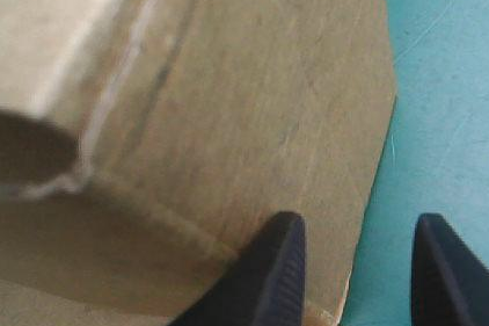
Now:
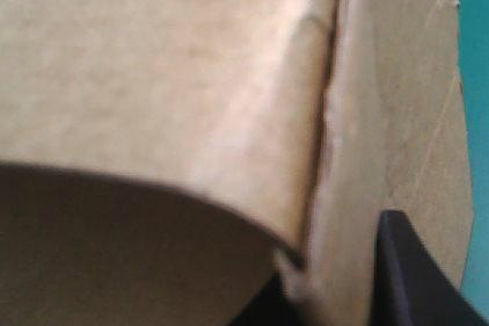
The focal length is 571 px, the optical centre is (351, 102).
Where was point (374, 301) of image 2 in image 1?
on the gripper
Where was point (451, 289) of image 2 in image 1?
on the gripper
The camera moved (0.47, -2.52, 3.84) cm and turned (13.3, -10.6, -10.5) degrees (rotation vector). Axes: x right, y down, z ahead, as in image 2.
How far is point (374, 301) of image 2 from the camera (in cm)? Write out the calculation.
In image 1: it moves with the camera, so can't triangulate
Depth ≈ 10.0 cm
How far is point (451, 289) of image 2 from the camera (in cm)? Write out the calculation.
In image 1: it moves with the camera, so can't triangulate
Depth ≈ 8.8 cm
